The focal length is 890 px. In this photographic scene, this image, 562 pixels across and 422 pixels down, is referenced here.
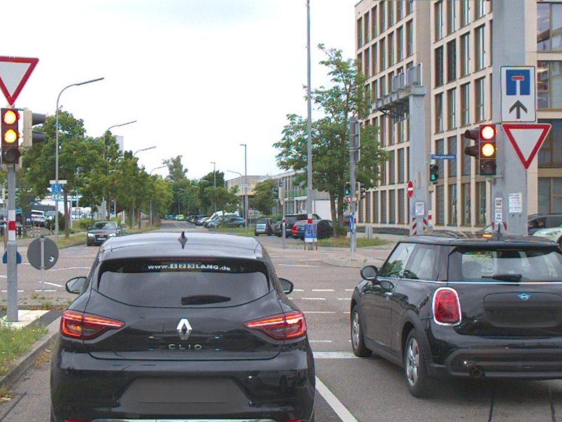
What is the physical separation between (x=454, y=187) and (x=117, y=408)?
67094mm

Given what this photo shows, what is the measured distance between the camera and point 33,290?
19.6 metres

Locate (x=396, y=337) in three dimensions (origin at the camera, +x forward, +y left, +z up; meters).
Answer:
(7.84, -0.99, -1.04)

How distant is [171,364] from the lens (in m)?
5.33

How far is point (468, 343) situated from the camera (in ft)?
25.8

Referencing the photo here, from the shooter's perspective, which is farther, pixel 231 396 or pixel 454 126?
pixel 454 126

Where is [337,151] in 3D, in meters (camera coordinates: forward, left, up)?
(56.50, -3.50, 3.57)

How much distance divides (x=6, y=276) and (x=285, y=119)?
3786cm

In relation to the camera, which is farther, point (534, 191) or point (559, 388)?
point (534, 191)

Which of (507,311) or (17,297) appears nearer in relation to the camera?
(507,311)

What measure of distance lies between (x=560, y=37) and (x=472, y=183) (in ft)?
39.5

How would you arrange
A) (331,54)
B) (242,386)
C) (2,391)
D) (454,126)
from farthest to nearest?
(454,126) → (331,54) → (2,391) → (242,386)

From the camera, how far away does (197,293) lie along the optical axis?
5377 millimetres

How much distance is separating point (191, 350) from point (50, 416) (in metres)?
2.20

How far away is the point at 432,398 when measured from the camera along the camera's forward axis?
8044 mm

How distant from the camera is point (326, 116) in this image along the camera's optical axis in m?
60.2

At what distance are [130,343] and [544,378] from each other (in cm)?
538

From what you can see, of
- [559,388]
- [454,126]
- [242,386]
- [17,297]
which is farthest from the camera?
[454,126]

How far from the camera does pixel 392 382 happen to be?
8932mm

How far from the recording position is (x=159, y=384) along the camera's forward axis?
5290 mm

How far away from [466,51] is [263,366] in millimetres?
65425

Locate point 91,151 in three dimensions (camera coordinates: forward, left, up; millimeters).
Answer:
(56261, 12110, 3659)

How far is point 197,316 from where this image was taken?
211 inches
